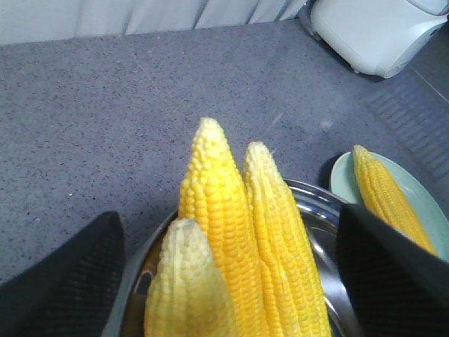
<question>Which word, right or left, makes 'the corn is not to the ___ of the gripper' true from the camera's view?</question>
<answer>left</answer>
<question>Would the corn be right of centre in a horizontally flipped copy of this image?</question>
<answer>no</answer>
